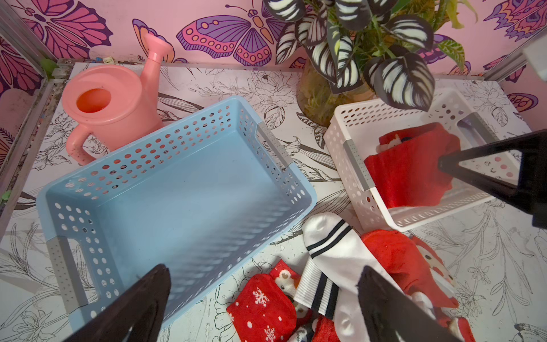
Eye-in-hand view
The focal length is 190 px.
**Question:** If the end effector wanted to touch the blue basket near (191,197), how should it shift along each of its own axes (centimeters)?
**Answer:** Left: 12.5 cm, down: 10.4 cm, forward: 21.0 cm.

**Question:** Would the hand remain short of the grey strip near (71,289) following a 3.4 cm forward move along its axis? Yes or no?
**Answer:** Yes.

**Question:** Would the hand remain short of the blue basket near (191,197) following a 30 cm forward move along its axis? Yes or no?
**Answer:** No.

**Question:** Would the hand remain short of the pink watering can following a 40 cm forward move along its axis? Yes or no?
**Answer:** No.

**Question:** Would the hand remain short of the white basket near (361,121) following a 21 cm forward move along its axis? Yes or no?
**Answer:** Yes.

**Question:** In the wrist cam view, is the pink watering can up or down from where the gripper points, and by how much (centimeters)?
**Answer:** Up: 4.6 cm.

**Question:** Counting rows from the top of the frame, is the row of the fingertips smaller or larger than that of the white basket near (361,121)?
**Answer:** Larger.

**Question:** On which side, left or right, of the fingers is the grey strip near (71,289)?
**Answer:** Left.

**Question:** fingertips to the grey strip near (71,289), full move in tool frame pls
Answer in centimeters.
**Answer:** Left: 19.9 cm, down: 10.7 cm, forward: 6.1 cm.

